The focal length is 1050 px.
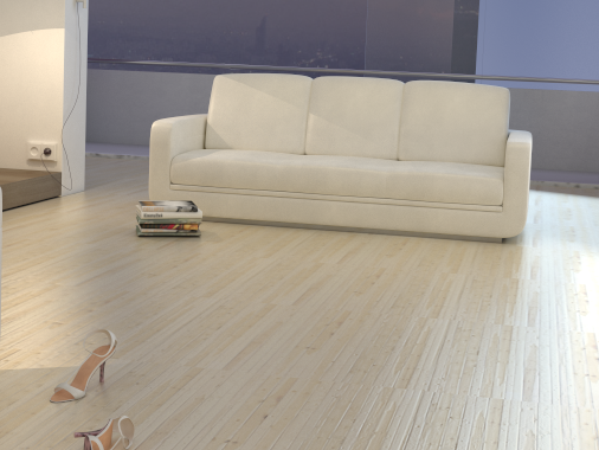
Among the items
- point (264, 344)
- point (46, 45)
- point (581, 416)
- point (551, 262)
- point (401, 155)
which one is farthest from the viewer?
point (46, 45)

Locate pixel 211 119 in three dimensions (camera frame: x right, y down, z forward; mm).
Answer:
(-552, -665, 6560)

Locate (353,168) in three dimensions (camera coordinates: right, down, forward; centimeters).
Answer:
(30, -31, 582)

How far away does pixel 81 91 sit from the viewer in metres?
7.01

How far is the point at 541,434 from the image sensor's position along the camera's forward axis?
2764mm

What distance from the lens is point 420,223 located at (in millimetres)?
5770

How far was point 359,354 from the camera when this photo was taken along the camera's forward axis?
11.3 feet

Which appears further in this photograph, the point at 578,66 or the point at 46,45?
the point at 578,66

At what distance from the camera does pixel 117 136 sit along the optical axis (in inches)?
420

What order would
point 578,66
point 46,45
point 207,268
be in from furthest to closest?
point 578,66 → point 46,45 → point 207,268

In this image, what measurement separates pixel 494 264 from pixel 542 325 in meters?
1.18

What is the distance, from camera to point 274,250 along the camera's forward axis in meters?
5.24

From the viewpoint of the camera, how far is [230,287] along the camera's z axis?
4.37 m

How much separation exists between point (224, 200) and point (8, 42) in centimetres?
196

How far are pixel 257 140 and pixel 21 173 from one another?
152 cm

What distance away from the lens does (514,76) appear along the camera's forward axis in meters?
8.62

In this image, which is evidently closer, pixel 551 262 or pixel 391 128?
pixel 551 262

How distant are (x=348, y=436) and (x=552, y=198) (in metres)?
5.46

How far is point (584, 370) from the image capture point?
336cm

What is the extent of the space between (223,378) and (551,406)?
95 centimetres

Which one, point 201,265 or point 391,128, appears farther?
point 391,128

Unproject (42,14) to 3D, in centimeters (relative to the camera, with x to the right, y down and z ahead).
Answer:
(-165, -135, 671)

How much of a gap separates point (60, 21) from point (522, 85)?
389 cm
